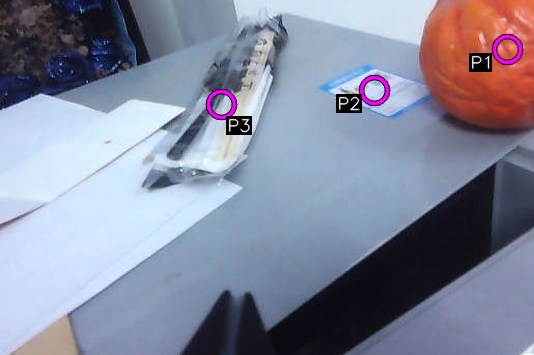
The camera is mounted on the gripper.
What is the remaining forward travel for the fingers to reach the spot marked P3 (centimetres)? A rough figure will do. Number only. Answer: 19
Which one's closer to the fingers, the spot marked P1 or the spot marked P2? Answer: spot marked P1
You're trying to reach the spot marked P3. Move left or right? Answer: left
